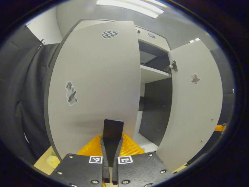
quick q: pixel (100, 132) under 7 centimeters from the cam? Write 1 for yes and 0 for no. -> 0
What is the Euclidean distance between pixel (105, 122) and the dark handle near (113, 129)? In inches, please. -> It's about 0.8 inches.
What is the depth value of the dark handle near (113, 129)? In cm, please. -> About 12.3 centimeters.
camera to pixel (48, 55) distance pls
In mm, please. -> Roughly 126 millimeters from the viewpoint.
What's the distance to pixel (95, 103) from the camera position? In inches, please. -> Around 6.6 inches.
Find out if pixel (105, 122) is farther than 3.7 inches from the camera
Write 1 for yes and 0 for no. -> 1
